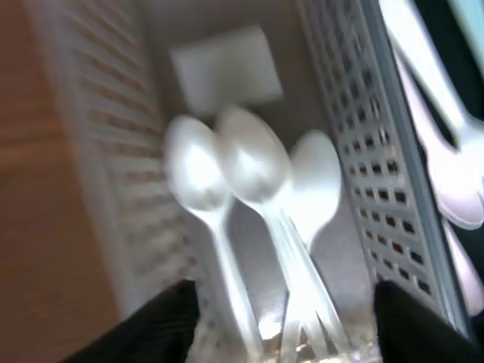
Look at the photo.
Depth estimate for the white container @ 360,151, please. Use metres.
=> I'd estimate 0.175 m.
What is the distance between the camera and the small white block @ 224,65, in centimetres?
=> Maybe 21.1 cm.
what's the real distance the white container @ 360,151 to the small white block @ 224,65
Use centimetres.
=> Approximately 10.5 cm.
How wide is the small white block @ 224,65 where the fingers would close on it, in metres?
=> I'd put it at 0.062 m.
